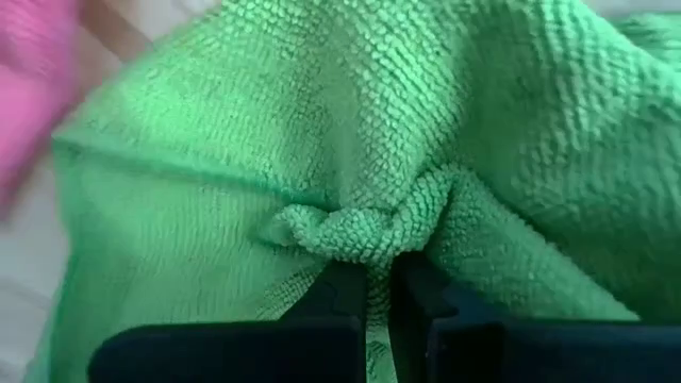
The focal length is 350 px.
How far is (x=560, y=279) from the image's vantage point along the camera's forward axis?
0.080 metres

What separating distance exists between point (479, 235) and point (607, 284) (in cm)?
3.3

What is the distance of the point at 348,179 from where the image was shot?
9.4cm

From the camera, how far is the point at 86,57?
84 mm

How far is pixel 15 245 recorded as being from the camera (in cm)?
10.8

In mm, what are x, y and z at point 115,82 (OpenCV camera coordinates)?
(-59, -28, 87)

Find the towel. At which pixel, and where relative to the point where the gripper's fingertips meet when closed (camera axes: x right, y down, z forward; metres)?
(214, 214), offset (-0.051, -0.011, -0.004)

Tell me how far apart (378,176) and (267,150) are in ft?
0.108

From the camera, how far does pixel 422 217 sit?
92 mm

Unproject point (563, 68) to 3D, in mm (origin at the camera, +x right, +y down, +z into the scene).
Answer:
(50, -28, 78)

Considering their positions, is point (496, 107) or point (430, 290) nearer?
point (430, 290)

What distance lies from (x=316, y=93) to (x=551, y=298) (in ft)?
0.251

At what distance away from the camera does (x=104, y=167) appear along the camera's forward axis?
97mm

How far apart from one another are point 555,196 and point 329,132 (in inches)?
2.38

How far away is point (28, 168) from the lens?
0.309 ft

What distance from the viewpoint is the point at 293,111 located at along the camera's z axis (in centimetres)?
9.5
